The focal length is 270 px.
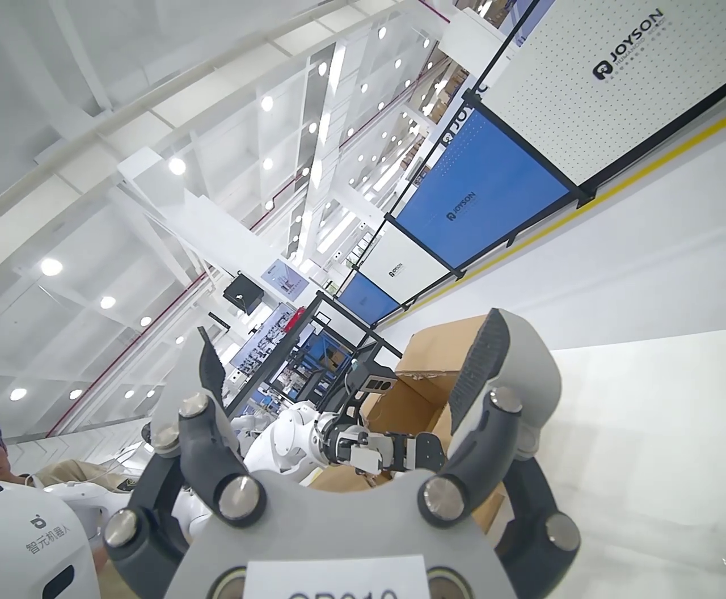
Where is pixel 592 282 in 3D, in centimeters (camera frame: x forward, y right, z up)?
(143.7, 127.6, 9.4)

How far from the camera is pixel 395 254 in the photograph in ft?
11.80

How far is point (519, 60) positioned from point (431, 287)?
262.8cm

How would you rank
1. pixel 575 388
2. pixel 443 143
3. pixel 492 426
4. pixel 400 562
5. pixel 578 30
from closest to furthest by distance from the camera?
pixel 400 562
pixel 492 426
pixel 575 388
pixel 578 30
pixel 443 143

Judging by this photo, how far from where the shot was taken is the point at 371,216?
5.63 metres

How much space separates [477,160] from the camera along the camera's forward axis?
2.18 m

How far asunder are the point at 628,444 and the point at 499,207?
2.47 m

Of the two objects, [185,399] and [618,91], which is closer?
[185,399]

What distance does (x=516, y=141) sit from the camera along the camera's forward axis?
6.309ft

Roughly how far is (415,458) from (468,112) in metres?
2.37

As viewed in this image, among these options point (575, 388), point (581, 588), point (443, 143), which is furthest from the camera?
point (443, 143)

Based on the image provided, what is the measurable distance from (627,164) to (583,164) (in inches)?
9.90

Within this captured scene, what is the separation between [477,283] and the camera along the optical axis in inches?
108.09

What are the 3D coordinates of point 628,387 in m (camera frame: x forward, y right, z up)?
(0.357, 0.372, -0.120)

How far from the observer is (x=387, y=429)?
66.8 centimetres

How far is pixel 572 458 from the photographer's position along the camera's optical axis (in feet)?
1.19

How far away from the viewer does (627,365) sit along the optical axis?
37.6 centimetres

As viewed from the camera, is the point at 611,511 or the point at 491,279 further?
the point at 491,279

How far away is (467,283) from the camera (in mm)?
2982

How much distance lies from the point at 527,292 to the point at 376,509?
2210 mm

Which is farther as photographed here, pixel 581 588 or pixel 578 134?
pixel 578 134

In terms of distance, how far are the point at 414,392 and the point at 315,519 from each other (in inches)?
27.55

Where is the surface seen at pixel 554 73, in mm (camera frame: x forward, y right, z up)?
(1523, 1200, 1371)
